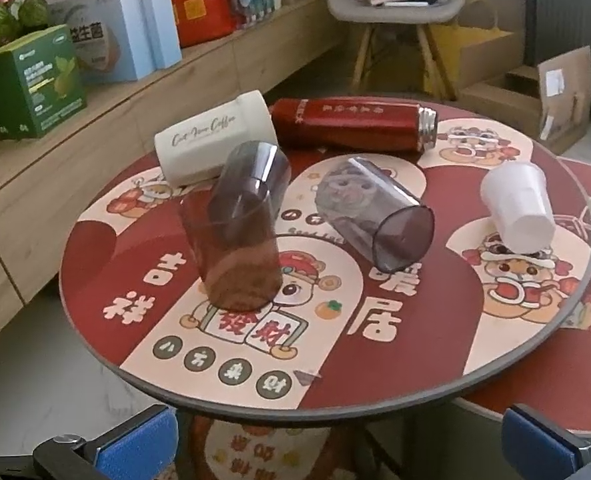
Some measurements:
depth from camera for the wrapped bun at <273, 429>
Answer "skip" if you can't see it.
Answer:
skip
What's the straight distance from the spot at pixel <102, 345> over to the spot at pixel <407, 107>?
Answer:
41 cm
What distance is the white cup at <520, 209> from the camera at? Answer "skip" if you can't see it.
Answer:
38 cm
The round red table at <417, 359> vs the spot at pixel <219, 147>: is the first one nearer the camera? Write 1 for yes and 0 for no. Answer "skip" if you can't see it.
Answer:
1
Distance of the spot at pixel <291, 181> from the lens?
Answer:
56 cm
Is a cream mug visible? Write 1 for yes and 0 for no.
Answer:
1
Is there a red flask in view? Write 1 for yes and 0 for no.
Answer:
1
